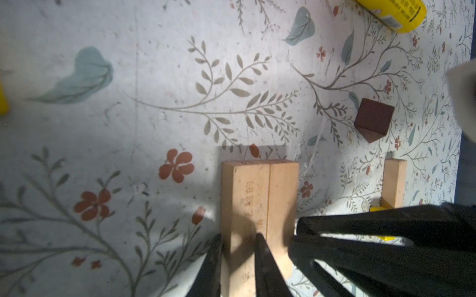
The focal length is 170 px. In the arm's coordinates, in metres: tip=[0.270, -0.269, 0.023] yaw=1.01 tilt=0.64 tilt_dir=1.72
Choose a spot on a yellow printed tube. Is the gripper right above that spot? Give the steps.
Yellow printed tube: at (402, 14)
Spot straight below the gripper: (236, 245)
Offset right in the image ~ 0.168 m
Offset up in the image ~ 0.162 m
Image right, in the arm's axes = (cos(yaw), sin(yaw)) = (cos(1.01), sin(1.01)) = (0.532, 0.847)
Image up, in the arm's axes = (-sin(yaw), cos(yaw)) = (-0.847, 0.532)
Move = offset right * image right + offset up * image up = 0.168 * (0.532, 0.847) + 0.162 * (-0.847, 0.532) = (-0.048, 0.228) m
Goal = tip + move = (0.270, -0.269) + (-0.048, 0.228) = (0.222, -0.041) m
Distance to move = sqrt((-0.048)**2 + 0.228**2) = 0.233 m
Lined up (within 0.02 m)? 0.233 >= 0.02, so no
